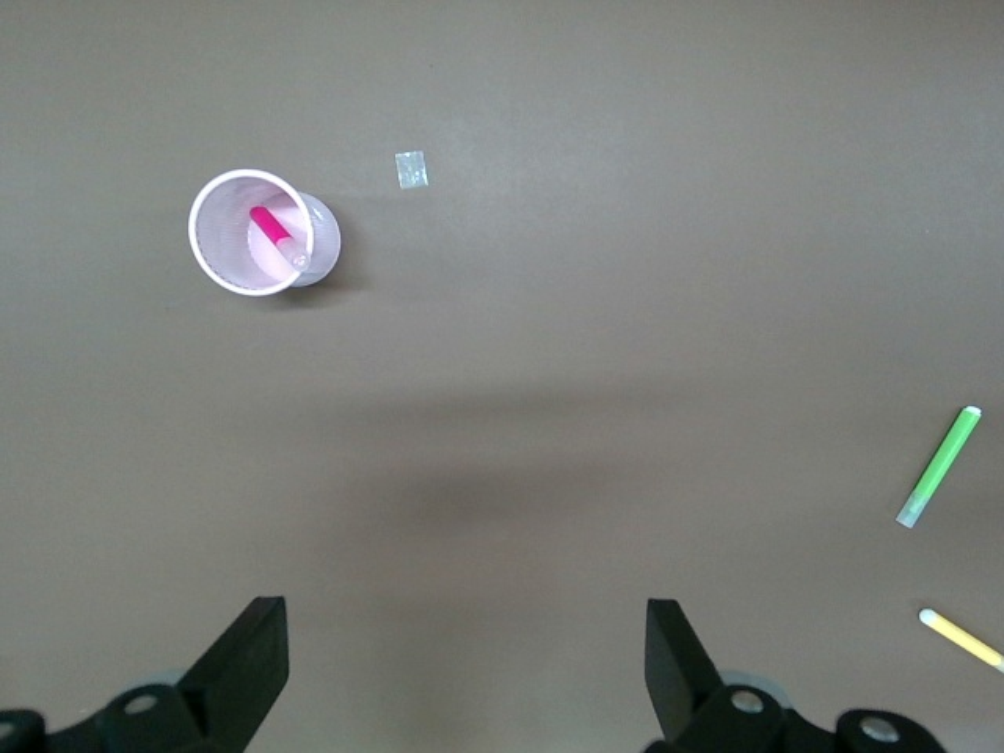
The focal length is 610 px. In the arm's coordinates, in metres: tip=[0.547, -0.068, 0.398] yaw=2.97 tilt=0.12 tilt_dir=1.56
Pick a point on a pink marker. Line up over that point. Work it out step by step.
Pink marker: pixel (262, 218)
Where the gripper would land: (486, 358)
Offset right in the picture ≈ -0.185 m
Offset up in the picture ≈ 0.128 m
Picture right, in the arm's axes = (cos(yaw), sin(yaw)) = (cos(2.97), sin(2.97)) = (-0.985, 0.171)
Picture up, in the arm's axes = (-sin(yaw), cos(yaw)) = (-0.171, -0.985)
Move = offset right × picture right + offset up × picture up = -0.185 × (-0.985, 0.171) + 0.128 × (-0.171, -0.985) = (0.160, -0.158) m
Goal = tip + move = (0.547, -0.068) + (0.160, -0.158) = (0.707, -0.226) m
Length of the move = √(0.160² + (-0.158)²) = 0.225 m
Lined up already (within 0.02 m)? 0.225 ≥ 0.02, so no
